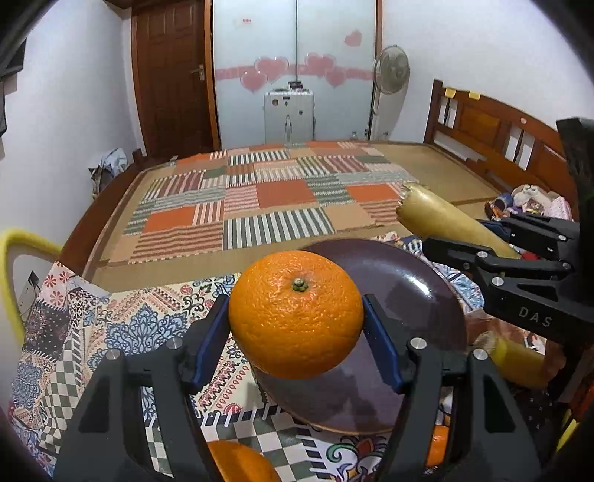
depth of the point at (111, 148) relative to the purple plate located at (401, 285), how much more
Tell me briefly.
=> That's about 4.0 feet.
depth of the point at (457, 170) relative to the point at (234, 343), how much more
Tell me briefly.
=> That's about 2.9 feet.
depth of the point at (189, 100) relative to the point at (480, 213), how much more
Tell me briefly.
=> That's about 3.9 feet.
